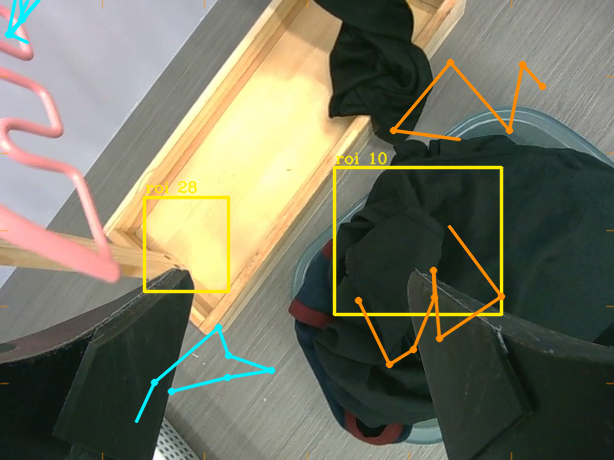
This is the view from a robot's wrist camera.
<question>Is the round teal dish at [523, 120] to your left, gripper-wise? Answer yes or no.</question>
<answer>No</answer>
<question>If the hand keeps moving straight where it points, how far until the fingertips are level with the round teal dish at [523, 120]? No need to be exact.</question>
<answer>27 cm</answer>
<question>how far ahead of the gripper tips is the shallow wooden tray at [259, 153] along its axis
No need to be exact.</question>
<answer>37 cm</answer>
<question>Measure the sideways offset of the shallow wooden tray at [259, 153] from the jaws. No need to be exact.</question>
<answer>7 cm to the left</answer>
